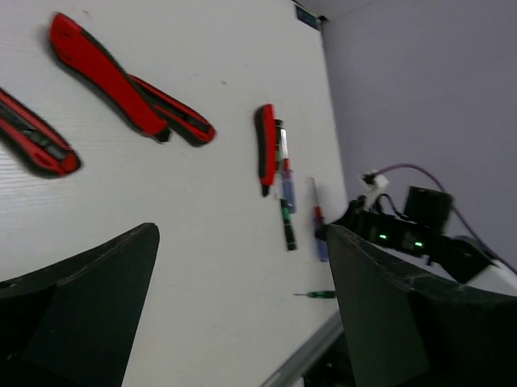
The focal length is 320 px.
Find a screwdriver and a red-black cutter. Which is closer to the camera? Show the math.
Screwdriver: at (327, 293), depth: about 67.0 cm
Red-black cutter: at (45, 152), depth: about 28.1 cm
Comparison: 28.1 < 67.0
Answer: red-black cutter
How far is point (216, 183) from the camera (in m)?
0.463
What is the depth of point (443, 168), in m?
0.727
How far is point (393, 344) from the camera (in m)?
0.080
